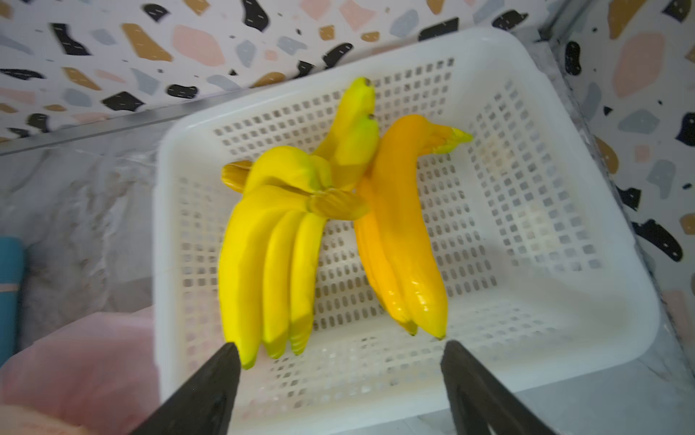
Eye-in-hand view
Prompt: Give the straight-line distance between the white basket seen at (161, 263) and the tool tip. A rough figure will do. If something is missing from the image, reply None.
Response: From the end effector fingertips to the white basket seen at (161, 263) it is 7 inches.

